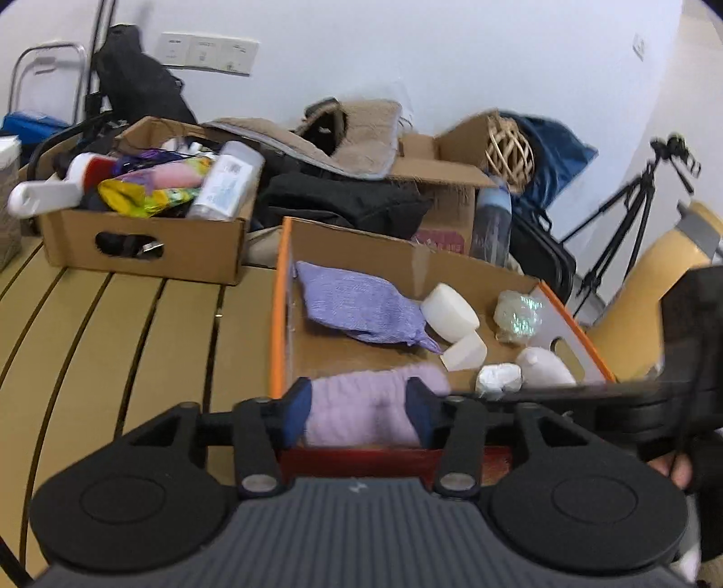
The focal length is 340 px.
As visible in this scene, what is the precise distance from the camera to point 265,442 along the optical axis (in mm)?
76

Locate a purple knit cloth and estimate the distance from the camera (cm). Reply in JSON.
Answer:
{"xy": [356, 308], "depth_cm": 28.5}

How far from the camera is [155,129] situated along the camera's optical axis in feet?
1.33

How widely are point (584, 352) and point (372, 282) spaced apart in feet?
0.81

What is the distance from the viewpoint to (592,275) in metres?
0.90

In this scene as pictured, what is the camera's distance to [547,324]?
1.198 ft

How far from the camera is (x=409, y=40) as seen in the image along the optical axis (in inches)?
25.11

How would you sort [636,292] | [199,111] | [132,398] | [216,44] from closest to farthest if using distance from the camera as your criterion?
[132,398] → [636,292] → [216,44] → [199,111]

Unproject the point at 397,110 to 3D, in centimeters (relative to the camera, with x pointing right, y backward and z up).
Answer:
(7.1, -56.4, 36.4)

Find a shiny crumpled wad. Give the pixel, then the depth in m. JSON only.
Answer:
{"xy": [518, 314], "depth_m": 0.355}

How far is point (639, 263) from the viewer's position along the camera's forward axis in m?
0.39

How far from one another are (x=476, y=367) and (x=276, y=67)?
760mm

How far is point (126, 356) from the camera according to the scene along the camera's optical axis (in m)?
0.20

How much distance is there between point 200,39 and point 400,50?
48.4 centimetres

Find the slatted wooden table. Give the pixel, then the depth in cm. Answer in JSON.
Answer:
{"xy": [113, 339], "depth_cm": 20.9}

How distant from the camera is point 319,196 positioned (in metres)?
0.37

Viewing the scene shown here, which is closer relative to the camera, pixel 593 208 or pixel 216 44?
pixel 216 44

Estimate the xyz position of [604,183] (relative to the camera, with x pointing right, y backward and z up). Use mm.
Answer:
(954, -1007, 465)

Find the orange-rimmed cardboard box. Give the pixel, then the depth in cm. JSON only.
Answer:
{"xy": [278, 316], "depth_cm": 18.9}

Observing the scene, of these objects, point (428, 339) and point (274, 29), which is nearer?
point (428, 339)

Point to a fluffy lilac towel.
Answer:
(356, 407)

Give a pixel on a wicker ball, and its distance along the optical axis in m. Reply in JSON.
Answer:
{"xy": [508, 151], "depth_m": 0.710}

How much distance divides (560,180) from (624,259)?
1066 millimetres
